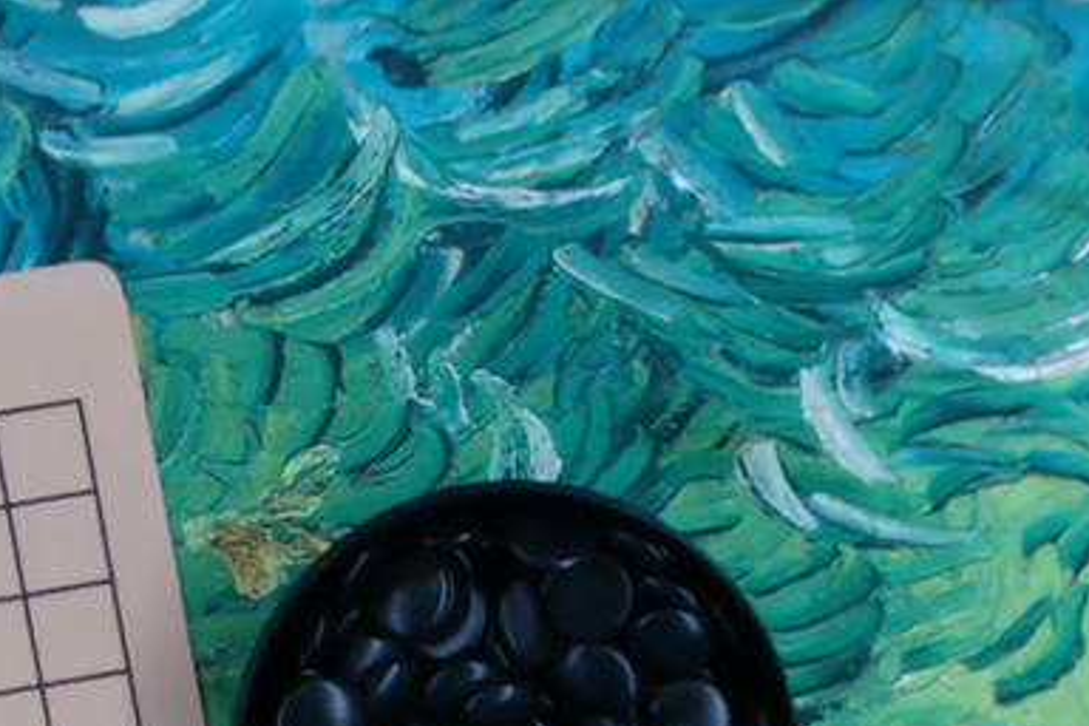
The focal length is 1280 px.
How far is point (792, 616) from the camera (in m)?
0.34
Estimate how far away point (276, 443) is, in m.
0.34
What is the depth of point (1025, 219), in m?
0.34
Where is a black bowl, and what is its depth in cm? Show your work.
Pixel: (514, 682)
Endpoints: (252, 657), (788, 708)
Apparent size = √((788 - 252)² + (708 - 657)²) = 538 px
Actual size ≈ 12.5 cm
Depth = focal length × actual size / apparent size = 1280 × 12.5 / 538 = 29.7 cm
